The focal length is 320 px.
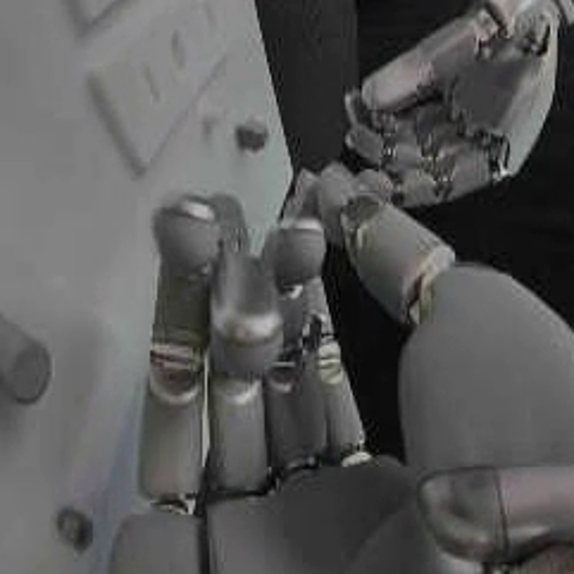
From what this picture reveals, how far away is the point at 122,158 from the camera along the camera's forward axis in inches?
6.02

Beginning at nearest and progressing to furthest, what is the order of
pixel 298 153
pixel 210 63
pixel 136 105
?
pixel 136 105
pixel 210 63
pixel 298 153

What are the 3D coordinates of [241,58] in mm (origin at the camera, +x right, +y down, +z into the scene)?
(-43, -146, 236)

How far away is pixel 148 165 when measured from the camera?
0.171m

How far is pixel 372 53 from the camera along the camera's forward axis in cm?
127.1

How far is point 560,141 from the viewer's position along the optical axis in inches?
34.38

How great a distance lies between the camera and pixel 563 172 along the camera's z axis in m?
0.812

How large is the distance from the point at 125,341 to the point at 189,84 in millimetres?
124

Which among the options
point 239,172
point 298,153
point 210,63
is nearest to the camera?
point 210,63

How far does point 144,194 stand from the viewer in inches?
6.77

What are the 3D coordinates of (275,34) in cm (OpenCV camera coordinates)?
(-2.1, -20.2, 28.7)

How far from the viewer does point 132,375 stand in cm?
17.7

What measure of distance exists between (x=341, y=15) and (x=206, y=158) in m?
0.440

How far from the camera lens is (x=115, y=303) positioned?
16.2 cm

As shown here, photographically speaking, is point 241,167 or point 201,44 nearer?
point 201,44

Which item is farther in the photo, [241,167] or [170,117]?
[241,167]

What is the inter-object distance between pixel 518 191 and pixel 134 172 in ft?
3.488

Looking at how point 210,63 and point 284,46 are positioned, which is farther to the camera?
point 284,46

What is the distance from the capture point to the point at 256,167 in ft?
0.956

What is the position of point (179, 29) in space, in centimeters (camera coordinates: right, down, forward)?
(-6.9, -11.7, 16.2)

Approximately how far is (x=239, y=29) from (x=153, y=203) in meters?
0.133

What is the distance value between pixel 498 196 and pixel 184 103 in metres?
0.970

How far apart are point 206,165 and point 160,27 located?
85mm
